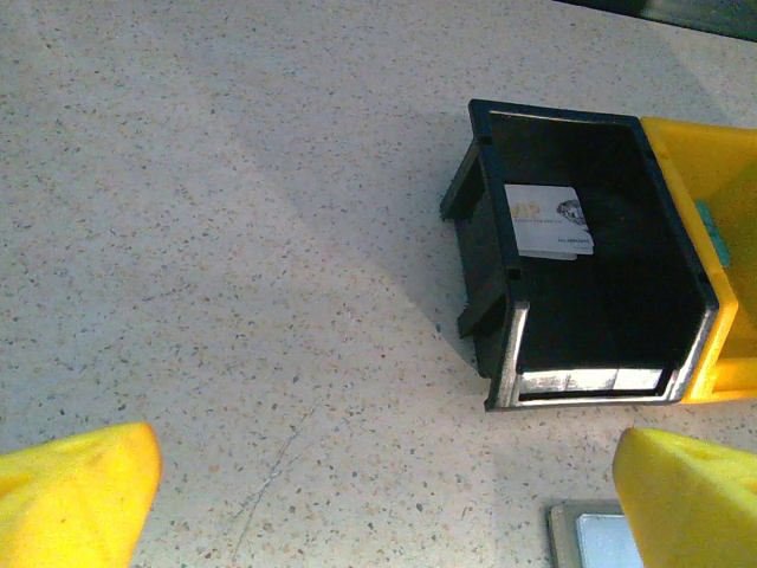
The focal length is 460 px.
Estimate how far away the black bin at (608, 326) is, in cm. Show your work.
Actual span ~ 18.4 cm
Edge pixels: (573, 111), (585, 403)
Apparent span = sqrt((585 - 573)**2 + (403 - 111)**2) = 292 px
Depth = focal length * actual span / apparent span = 460 * 18.4 / 292 = 29.0 cm
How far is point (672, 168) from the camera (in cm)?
28.6
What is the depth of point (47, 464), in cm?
7.2
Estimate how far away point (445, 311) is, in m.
0.302
